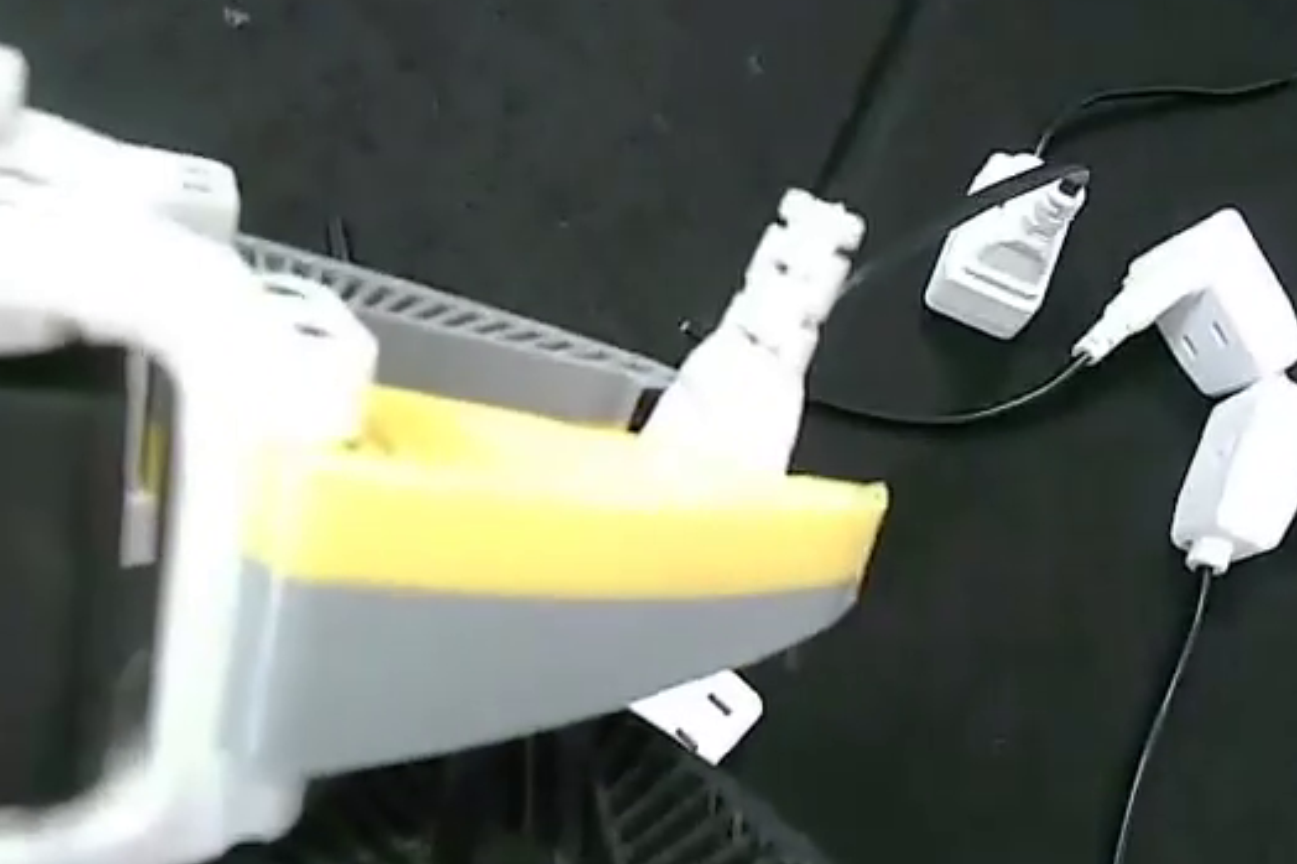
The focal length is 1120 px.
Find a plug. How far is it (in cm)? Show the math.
Location: (1209, 288)
Edges: (1143, 257), (1221, 394)
Apparent span = sqrt((1221 - 1143)^2 + (394 - 257)^2) = 158 px
Actual span: about 4.6 cm
Distance = focal length * actual span / apparent span = 1120 * 4.6 / 158 = 32.6 cm
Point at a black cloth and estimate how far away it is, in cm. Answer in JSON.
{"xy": [565, 144], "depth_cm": 32.8}
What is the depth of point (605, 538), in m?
0.083
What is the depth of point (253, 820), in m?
0.081
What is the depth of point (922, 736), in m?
0.299
